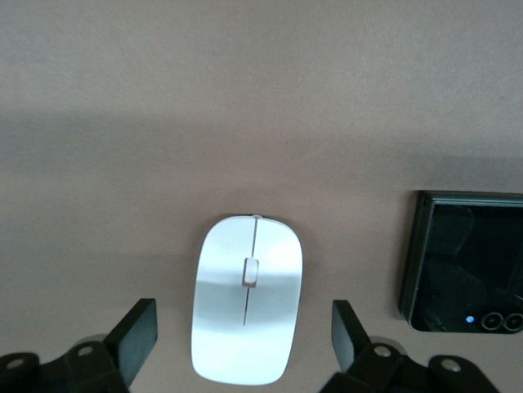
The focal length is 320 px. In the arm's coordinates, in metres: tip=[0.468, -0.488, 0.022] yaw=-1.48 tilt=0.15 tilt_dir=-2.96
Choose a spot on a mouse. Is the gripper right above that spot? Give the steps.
Mouse: pixel (248, 290)
Where the gripper would land: (244, 312)
Error right in the picture ≈ 0.002 m
Error up in the picture ≈ 0.013 m
Picture right, in the arm's axes = (cos(yaw), sin(yaw)) = (cos(-1.48), sin(-1.48)) = (0.091, -0.996)
Picture up, in the arm's axes = (-sin(yaw), cos(yaw)) = (0.996, 0.091)
Move = error right × picture right + error up × picture up = 0.002 × (0.091, -0.996) + 0.013 × (0.996, 0.091) = (0.013, -0.001) m
New position = tip + move = (0.468, -0.488) + (0.013, -0.001) = (0.481, -0.489) m
Length of the move = √(0.013² + (-0.001)²) = 0.013 m
Lined up (within 0.02 m)? 0.013 < 0.02, so yes
